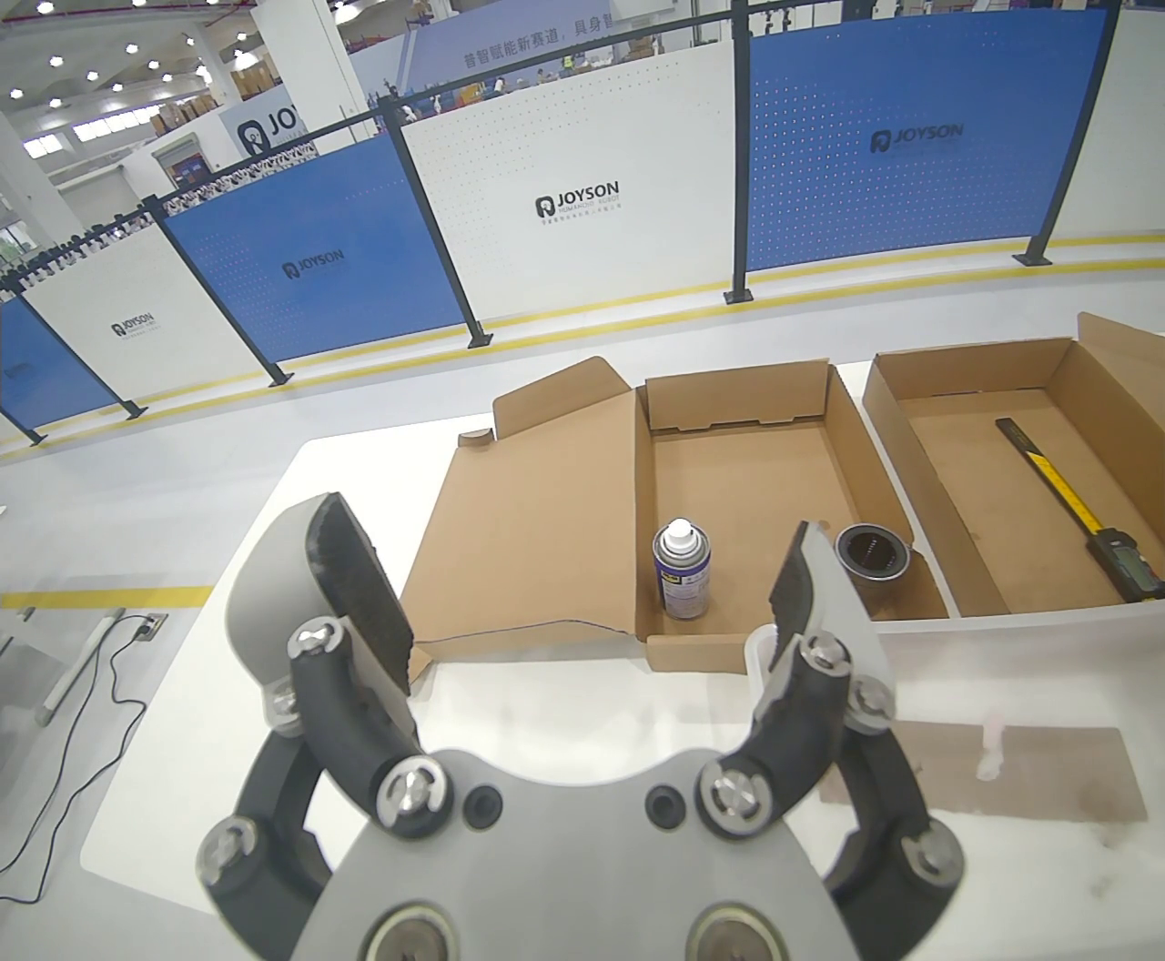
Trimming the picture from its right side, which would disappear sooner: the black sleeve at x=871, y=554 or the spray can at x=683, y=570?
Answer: the black sleeve
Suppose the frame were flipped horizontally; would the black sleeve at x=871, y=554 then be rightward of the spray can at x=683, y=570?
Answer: no
